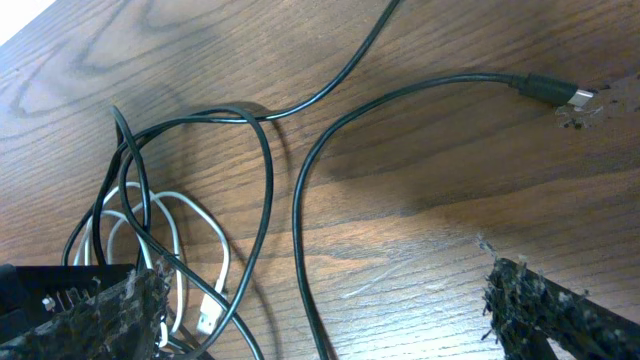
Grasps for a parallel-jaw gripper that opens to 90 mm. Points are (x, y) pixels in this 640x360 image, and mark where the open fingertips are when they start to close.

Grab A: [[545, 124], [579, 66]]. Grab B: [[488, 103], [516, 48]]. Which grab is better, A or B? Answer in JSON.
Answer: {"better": "A", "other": "misses"}

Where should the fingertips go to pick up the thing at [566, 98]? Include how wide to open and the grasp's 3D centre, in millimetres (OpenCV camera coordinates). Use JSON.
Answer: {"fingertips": [[535, 129], [574, 59]], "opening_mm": 37, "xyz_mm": [113, -40, 152]}

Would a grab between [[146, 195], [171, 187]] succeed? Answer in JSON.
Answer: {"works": true}

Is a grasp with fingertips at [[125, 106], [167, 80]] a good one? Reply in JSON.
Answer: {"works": false, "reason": "misses"}

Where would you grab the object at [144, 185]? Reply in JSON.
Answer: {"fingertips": [[132, 172], [178, 149]]}

